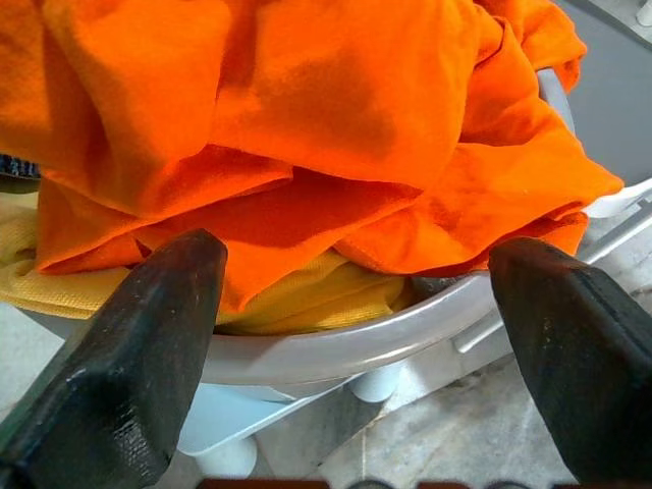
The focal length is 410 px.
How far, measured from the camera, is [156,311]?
0.217 feet

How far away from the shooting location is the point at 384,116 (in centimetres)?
10.7

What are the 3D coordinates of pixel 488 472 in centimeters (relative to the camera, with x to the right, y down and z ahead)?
(25.9, 36.7, 65.6)

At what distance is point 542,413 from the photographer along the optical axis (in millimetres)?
82

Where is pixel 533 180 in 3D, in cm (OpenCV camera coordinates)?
(7.6, -2.2, 15.0)

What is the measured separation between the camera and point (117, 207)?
0.113 metres

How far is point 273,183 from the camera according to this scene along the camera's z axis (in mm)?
137

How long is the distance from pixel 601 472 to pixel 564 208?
9.9 centimetres

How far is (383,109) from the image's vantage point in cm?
10.6

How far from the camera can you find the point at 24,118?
9.8 centimetres

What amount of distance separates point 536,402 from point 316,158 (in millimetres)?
78

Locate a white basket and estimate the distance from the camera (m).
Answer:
(358, 342), 0.138 m

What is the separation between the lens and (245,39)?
3.90 inches

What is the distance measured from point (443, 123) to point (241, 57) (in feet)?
0.189

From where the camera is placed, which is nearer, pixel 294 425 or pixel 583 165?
pixel 583 165

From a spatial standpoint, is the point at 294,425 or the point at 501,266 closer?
the point at 501,266

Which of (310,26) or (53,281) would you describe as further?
(53,281)

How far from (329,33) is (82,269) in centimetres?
10.5
